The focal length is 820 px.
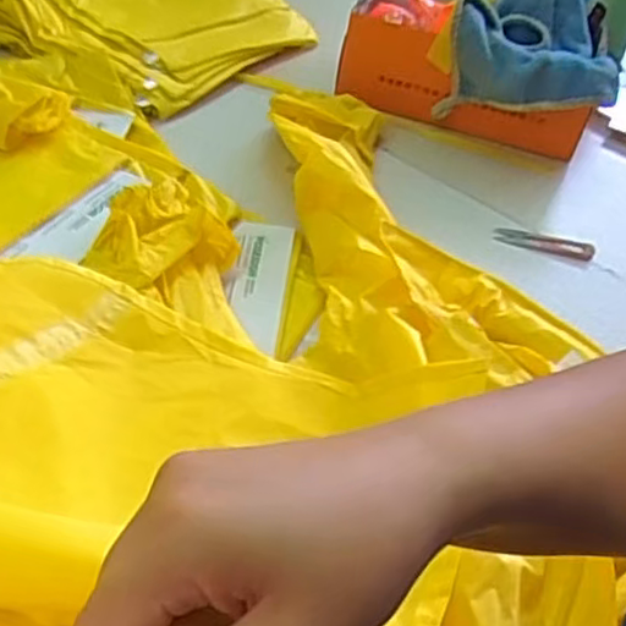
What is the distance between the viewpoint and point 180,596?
0.222 m

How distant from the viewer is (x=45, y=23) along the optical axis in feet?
3.317

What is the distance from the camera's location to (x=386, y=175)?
95.8cm

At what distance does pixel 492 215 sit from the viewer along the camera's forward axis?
37.11 inches

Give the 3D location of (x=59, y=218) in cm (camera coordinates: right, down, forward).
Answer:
(-23.5, -8.8, 75.4)

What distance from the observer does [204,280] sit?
0.725 m

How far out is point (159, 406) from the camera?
583mm

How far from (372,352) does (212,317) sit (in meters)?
0.156

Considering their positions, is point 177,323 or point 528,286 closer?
point 177,323

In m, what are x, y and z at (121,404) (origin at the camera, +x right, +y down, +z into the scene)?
(-0.135, 0.064, 0.580)

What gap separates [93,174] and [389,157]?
36.2cm

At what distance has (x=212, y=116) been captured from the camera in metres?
0.997

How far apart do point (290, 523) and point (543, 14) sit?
106.8 cm

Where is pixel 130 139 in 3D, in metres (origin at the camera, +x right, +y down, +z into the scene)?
(-0.194, -0.183, 0.863)

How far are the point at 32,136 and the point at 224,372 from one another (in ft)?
1.236

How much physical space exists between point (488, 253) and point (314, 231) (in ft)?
0.693

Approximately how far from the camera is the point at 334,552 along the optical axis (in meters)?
0.229

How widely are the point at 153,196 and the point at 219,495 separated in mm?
547

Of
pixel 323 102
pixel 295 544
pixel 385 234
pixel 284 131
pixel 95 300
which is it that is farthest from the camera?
pixel 323 102

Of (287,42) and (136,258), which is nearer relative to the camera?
(136,258)

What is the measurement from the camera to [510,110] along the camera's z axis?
3.338ft

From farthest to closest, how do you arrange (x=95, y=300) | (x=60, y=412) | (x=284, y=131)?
(x=284, y=131) → (x=95, y=300) → (x=60, y=412)

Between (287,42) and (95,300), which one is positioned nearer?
(95,300)
